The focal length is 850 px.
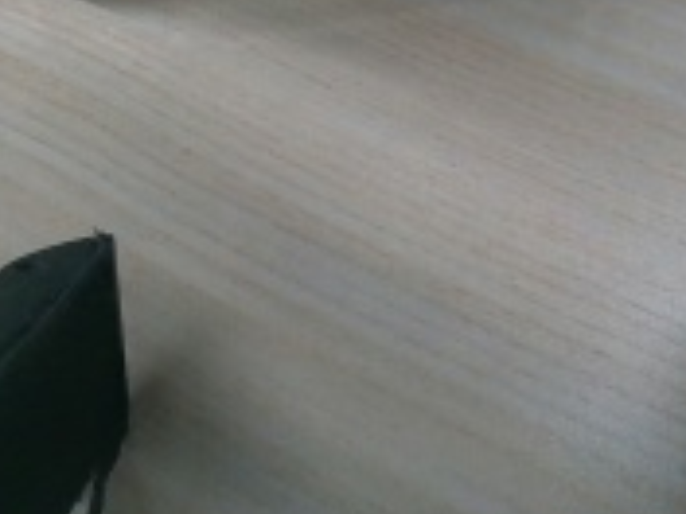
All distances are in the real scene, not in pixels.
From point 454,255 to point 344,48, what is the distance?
3.9 cm

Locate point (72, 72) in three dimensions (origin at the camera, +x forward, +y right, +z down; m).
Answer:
(0.130, -0.041, -0.028)

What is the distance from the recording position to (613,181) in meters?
0.12

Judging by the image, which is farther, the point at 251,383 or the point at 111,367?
the point at 251,383

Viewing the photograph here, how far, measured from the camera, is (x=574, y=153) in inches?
4.68

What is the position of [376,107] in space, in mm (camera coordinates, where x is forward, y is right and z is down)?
(124, 5, -22)

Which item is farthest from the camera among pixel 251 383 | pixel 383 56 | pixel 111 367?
pixel 383 56

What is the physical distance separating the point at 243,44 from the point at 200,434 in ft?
0.20

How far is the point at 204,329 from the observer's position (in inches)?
4.32

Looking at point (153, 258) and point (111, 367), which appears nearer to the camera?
point (111, 367)

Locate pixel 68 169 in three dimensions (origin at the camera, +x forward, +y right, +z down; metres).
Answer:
(0.122, -0.039, -0.013)

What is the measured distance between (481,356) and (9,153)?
73mm

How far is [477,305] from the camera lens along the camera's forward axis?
109 mm

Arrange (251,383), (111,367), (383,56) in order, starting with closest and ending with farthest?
(111,367) < (251,383) < (383,56)

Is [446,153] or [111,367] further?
[446,153]

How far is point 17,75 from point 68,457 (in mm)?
74

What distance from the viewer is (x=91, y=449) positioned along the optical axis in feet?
0.27

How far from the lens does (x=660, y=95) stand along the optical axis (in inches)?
4.83

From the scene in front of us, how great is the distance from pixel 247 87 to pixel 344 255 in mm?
32

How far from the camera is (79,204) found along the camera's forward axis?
0.12 meters

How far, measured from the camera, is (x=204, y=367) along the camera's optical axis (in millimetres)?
107

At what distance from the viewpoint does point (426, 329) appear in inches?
4.26

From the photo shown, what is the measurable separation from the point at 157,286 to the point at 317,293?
21 millimetres
